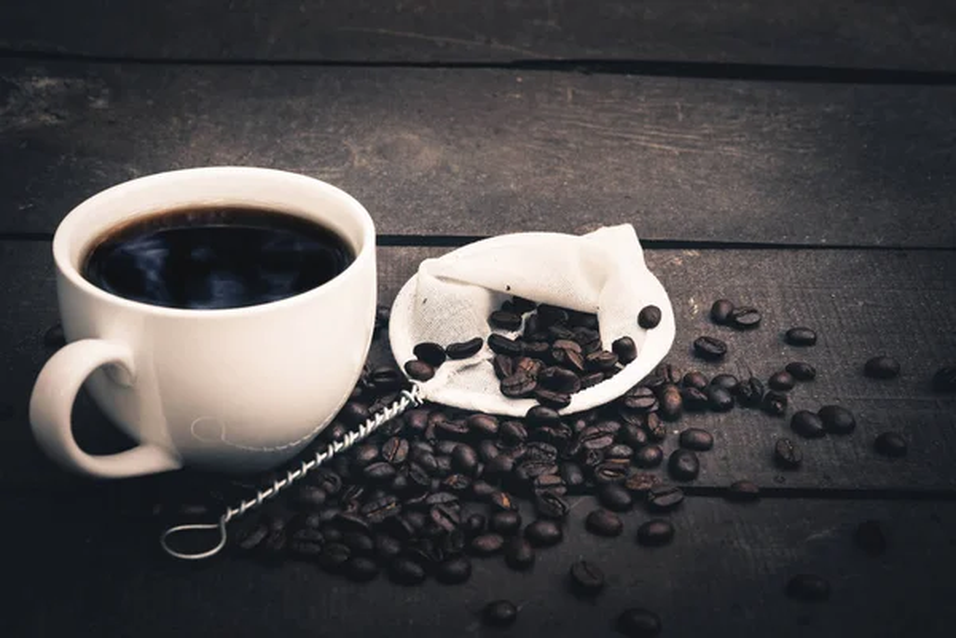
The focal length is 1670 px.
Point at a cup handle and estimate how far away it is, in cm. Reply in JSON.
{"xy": [61, 409], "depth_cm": 42.1}
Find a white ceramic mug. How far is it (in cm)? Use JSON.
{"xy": [206, 350], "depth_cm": 43.1}
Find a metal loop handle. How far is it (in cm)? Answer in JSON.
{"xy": [293, 477], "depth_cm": 47.8}
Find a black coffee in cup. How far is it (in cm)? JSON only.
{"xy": [215, 257], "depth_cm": 47.4}
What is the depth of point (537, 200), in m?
0.646
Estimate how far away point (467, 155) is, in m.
0.667
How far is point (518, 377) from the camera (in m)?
0.517
